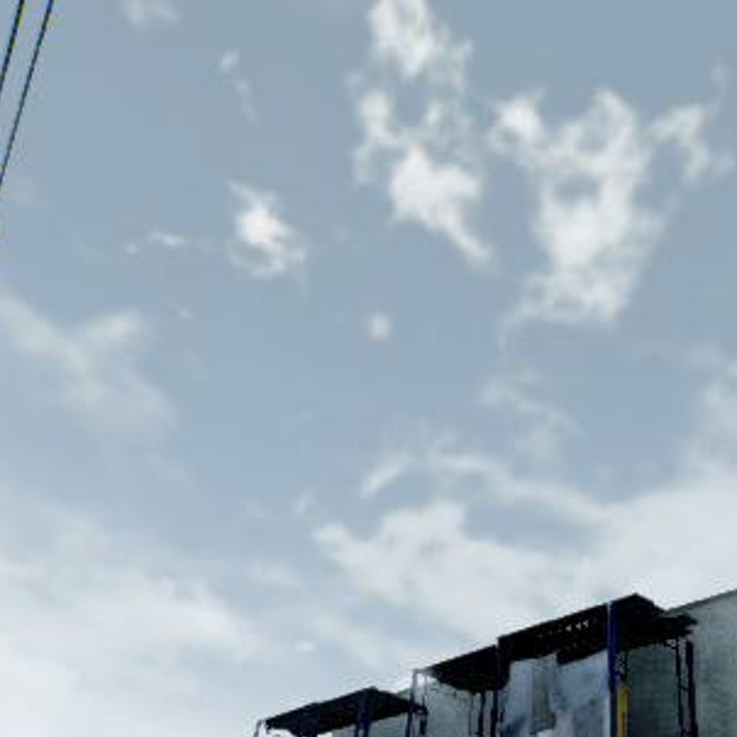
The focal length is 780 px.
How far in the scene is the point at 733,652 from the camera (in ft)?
45.1

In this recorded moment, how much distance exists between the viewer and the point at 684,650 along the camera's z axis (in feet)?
48.2

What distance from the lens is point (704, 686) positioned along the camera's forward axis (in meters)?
13.9

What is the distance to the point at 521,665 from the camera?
580 inches

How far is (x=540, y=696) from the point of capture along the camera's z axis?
13672 millimetres

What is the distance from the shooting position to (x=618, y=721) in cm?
1195

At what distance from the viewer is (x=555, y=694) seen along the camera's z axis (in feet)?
43.5

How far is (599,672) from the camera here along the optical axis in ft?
42.0

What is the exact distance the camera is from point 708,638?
14351mm
